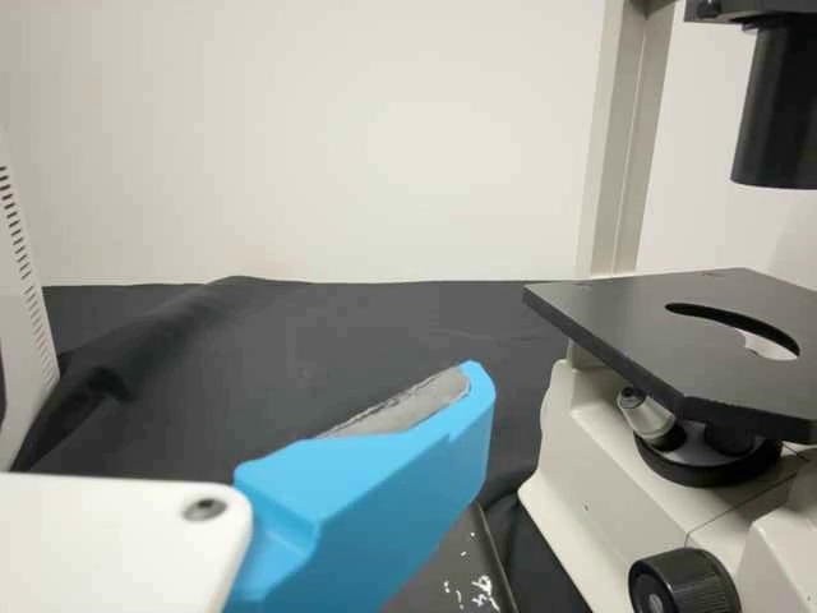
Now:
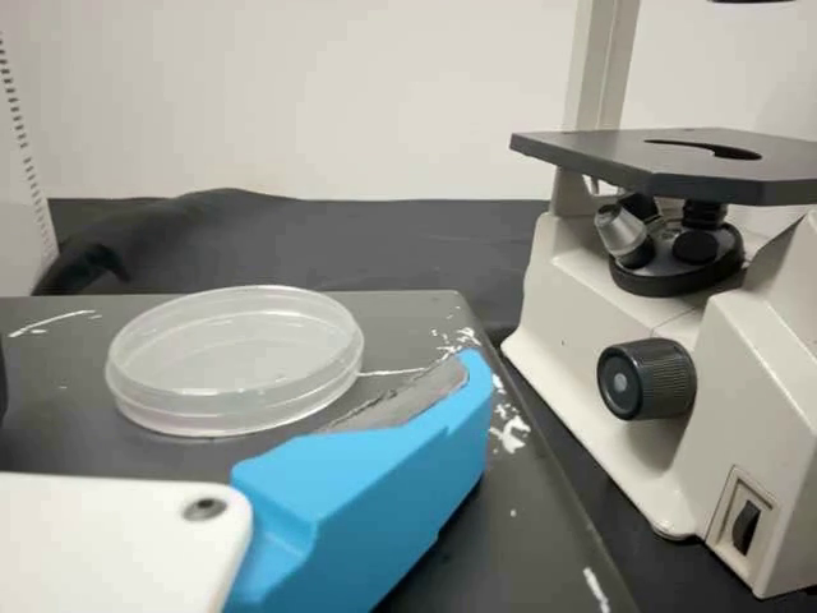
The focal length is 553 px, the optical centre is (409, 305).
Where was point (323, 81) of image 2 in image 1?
[331, 170]
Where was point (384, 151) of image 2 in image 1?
[391, 235]
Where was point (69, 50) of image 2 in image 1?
[80, 144]
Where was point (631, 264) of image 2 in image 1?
[659, 446]
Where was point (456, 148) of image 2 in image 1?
[463, 232]
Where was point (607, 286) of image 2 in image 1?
[633, 461]
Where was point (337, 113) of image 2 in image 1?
[344, 199]
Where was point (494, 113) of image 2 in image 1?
[501, 198]
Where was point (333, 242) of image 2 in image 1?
[341, 346]
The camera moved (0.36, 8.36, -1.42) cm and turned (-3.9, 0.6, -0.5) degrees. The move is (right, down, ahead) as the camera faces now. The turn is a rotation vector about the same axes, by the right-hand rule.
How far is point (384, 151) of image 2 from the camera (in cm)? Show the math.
In image 1: (391, 235)
Lens distortion: small
Corrected for the turn = (391, 235) rotated by (3.9, -0.6, 0.5) degrees = (386, 196)
Parallax in y = 196 - 151 = 45 px
Pixels from centre = 196 - 305 = -109 px
Depth = (focal length * move down - pixels from centre * move ahead) / parallax = (553 * 8.36 - (-109) * (-1.42)) / 45 = (4623.08 - 154.78) / 45 = 4468.3 / 45 = 99.3 cm
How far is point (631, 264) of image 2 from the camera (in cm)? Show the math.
In image 1: (659, 446)
Lens distortion: small
Corrected for the turn = (659, 446) rotated by (3.9, -0.6, 0.5) degrees = (647, 408)
Parallax in y = 408 - 264 = 144 px
Pixels from centre = 408 - 305 = 103 px
Depth = (focal length * move down - pixels from centre * move ahead) / parallax = (553 * 8.36 - 103 * (-1.42)) / 144 = (4623.08 - (-146.26)) / 144 = 4769.34 / 144 = 33.1 cm
